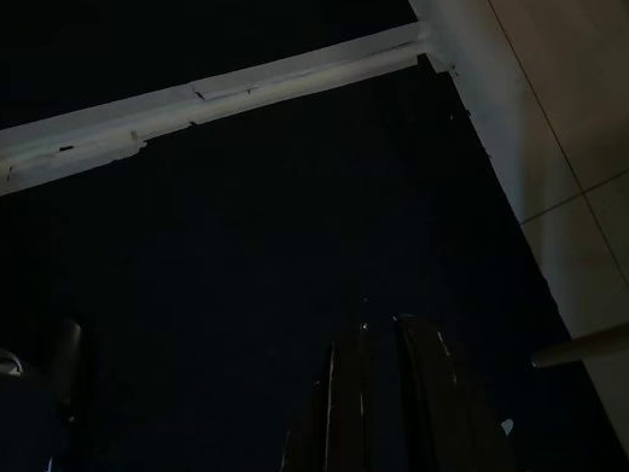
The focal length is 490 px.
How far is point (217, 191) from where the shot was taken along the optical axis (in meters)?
0.685

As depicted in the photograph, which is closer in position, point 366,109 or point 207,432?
point 207,432

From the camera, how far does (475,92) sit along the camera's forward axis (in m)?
0.864

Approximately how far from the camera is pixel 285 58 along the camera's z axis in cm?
75.7

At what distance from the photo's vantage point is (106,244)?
2.071ft

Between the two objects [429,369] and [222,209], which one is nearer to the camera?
[429,369]

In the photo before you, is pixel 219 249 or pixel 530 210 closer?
pixel 219 249

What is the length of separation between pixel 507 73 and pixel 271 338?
66.4 cm

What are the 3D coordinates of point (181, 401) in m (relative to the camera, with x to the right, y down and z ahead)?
(-0.168, 0.211, 0.627)

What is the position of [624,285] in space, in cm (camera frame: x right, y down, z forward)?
(60.3, 9.6, 90.2)

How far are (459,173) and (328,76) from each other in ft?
0.904

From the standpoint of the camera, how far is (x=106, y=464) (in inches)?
23.33

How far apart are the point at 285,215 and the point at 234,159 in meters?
0.108

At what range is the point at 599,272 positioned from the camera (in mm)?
886

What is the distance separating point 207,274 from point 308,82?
1.115 ft

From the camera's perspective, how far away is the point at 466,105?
33.55 inches

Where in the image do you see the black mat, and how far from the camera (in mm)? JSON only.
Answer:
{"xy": [256, 248], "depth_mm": 688}

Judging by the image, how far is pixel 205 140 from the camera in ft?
2.270
